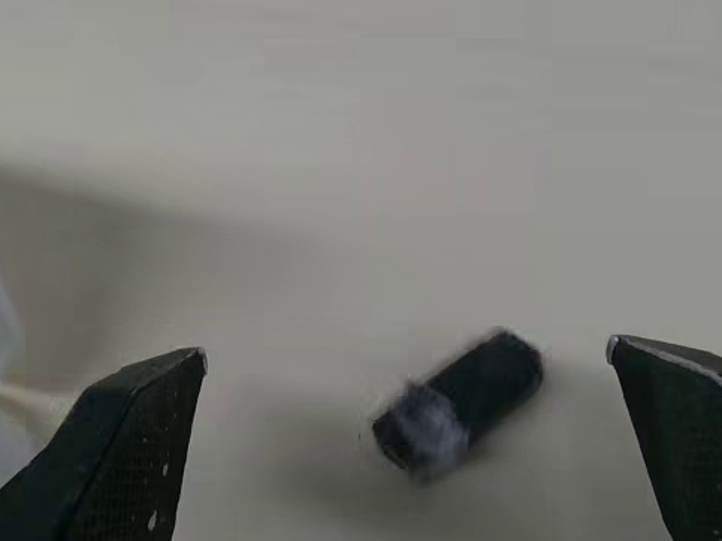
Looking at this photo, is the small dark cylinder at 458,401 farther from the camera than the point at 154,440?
yes

